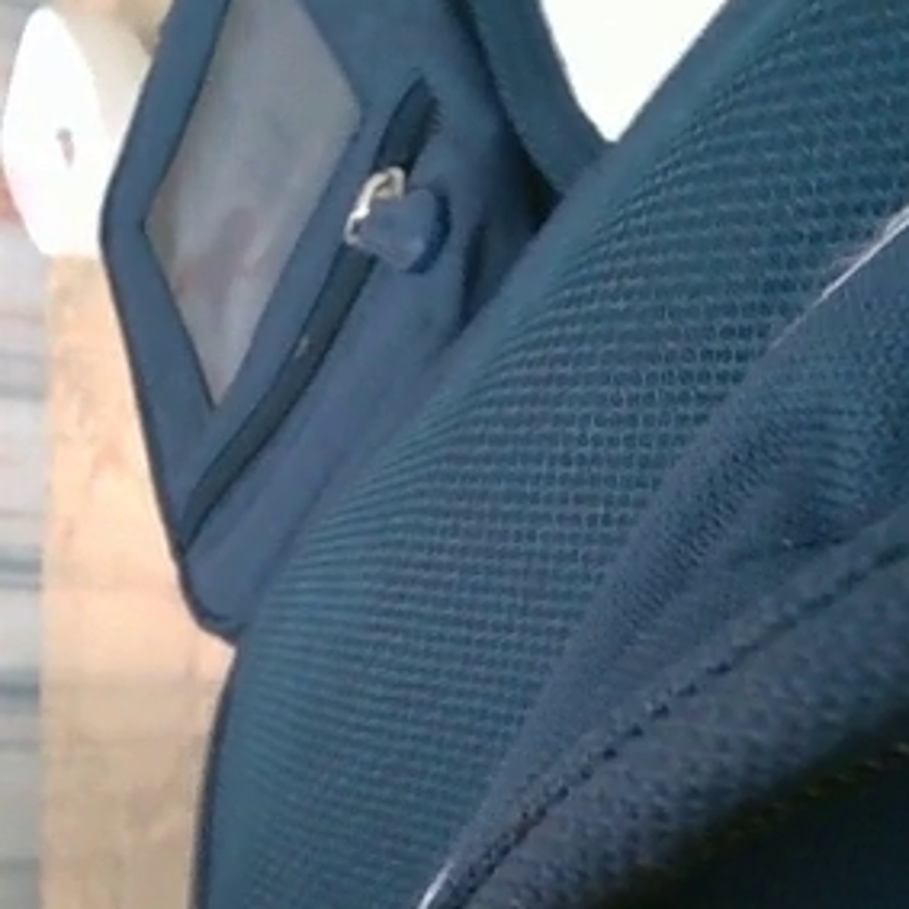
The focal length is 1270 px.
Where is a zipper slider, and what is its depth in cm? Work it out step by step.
Position in the image: (393, 226)
Edge pixels: (382, 257), (413, 187)
Apparent size = sqrt((413 - 382)**2 + (257 - 187)**2) = 77 px
Physical size ~ 1.3 cm
Distance = focal length * physical size / apparent size = 1270 * 1.3 / 77 = 21.4 cm
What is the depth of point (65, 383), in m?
0.673
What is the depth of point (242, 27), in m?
0.289
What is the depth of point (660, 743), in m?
0.065
